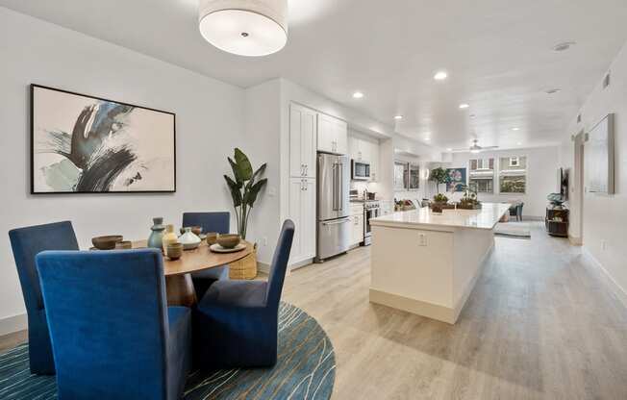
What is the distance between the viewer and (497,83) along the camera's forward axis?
3982 millimetres

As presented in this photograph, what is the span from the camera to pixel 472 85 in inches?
159

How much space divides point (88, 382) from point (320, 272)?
3006mm

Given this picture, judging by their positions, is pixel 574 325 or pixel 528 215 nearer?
pixel 574 325

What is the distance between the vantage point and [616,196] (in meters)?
3.18

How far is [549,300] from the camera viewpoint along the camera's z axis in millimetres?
3076

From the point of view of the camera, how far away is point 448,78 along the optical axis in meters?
3.80

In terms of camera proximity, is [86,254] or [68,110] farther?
[68,110]

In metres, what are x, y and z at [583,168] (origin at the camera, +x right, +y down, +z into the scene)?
(5.10, -0.59, 5.45)

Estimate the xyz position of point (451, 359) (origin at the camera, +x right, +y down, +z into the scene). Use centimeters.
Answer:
(98, 113, 204)

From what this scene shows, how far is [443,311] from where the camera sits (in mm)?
2596

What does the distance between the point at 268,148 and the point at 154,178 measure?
4.85 ft

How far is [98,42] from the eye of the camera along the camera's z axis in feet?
9.45

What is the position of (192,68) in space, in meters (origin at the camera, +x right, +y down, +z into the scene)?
(-1.51, -1.64, 3.60)

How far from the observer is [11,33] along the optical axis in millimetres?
2406

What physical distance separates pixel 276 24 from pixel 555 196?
325 inches

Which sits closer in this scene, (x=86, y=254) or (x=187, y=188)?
(x=86, y=254)

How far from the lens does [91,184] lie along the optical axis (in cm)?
283

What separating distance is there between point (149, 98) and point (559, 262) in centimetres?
623

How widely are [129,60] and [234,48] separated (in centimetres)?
183

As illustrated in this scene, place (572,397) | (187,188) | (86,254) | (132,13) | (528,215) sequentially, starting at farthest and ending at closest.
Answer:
(528,215), (187,188), (132,13), (572,397), (86,254)

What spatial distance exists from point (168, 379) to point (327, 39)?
2995mm

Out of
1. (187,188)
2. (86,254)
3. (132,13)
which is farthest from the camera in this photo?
(187,188)
